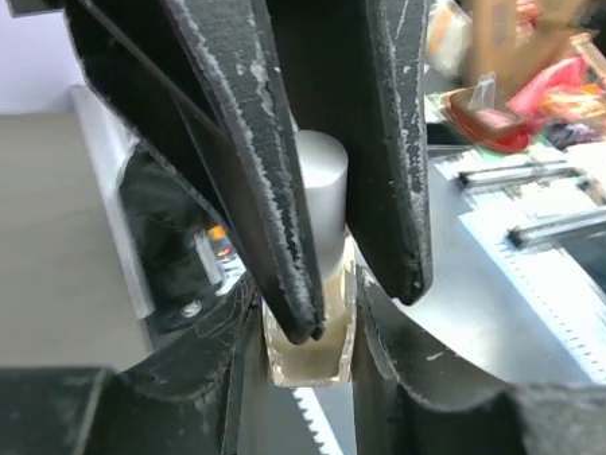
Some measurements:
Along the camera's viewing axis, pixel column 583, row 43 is 247.3 centimeters out.
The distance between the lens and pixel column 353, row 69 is 8.7 centimeters.
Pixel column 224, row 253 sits 58.6 centimeters from the camera.
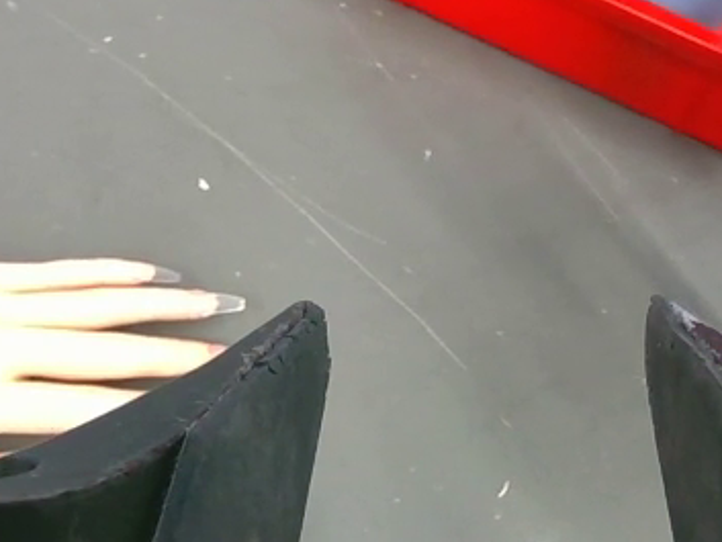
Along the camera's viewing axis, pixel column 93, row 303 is 32.9 centimeters out.
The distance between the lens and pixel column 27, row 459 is 8.4 centimeters.
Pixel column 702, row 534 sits 10.5 centimeters from the camera.
